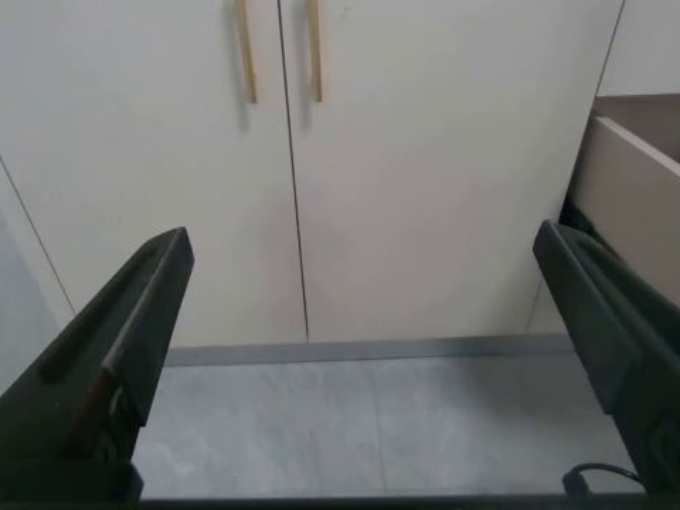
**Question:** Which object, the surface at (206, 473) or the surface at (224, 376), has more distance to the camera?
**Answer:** the surface at (224, 376)

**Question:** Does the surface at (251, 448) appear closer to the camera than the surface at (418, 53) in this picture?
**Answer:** no

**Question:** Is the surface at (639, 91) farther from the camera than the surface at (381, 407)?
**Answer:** no

